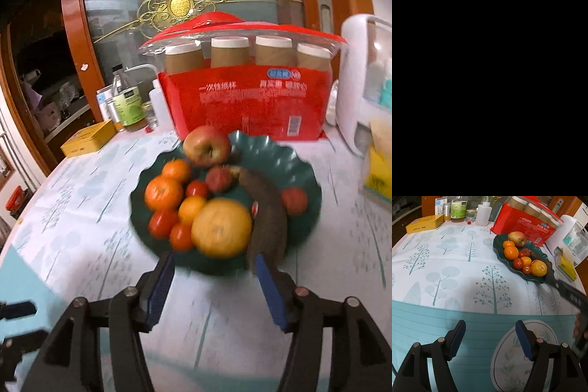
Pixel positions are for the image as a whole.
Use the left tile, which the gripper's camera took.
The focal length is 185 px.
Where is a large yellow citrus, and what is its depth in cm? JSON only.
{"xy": [221, 227], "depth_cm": 15.4}
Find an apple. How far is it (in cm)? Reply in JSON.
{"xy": [207, 145], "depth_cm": 23.5}
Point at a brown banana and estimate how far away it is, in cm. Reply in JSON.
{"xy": [267, 217], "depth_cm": 16.3}
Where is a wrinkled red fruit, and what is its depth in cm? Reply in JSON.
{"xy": [219, 179], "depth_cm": 21.8}
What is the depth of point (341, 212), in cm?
20.0
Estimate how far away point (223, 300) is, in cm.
15.9
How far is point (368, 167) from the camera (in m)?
0.195
